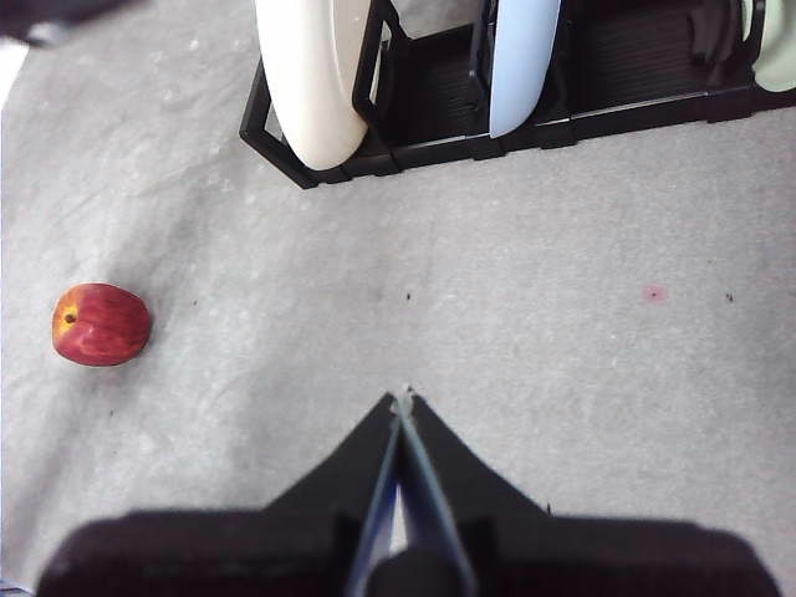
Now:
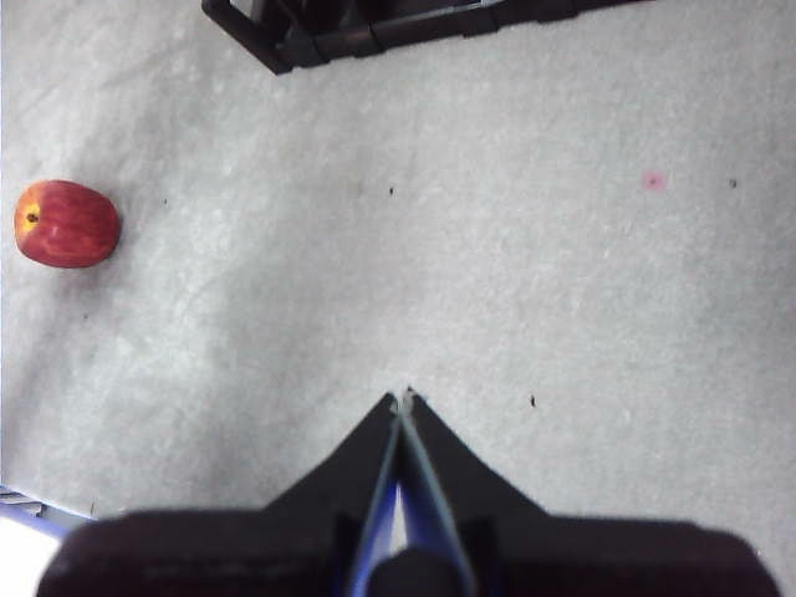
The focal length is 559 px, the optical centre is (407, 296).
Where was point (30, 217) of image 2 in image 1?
[68, 318]
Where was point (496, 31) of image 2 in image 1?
[504, 156]
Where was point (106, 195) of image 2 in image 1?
[139, 297]
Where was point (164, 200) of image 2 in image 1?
[194, 302]
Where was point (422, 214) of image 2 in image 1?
[437, 319]
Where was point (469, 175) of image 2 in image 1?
[481, 284]
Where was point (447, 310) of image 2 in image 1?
[462, 413]
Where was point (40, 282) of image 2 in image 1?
[69, 379]
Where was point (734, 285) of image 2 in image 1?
[738, 395]
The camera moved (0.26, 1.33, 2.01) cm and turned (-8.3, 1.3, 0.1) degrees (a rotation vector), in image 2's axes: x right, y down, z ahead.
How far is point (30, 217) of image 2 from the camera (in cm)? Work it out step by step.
Same point in image 1: (68, 318)
Lens distortion: small
With the camera's turn undone = (68, 318) rotated by (8.3, -1.3, -0.1) degrees = (49, 237)
Shift in y = 237 − 217 = 20 px
Pixels from centre = 237 − 296 = -59 px
Depth = (focal length × move down − pixels from centre × move ahead) / shift = (559 × 1.33 − (-59) × 2.01) / 20 = (743.47 − (-118.59)) / 20 = 862.06 / 20 = 43.1 cm
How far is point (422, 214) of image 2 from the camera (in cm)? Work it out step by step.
Same point in image 1: (437, 319)
Lens distortion: small
With the camera's turn undone = (437, 319) rotated by (8.3, -1.3, -0.1) degrees = (424, 238)
Shift in y = 238 − 214 = 24 px
Pixels from centre = 238 − 296 = -58 px
Depth = (focal length × move down − pixels from centre × move ahead) / shift = (559 × 1.33 − (-58) × 2.01) / 24 = (743.47 − (-116.58)) / 24 = 860.05 / 24 = 35.8 cm
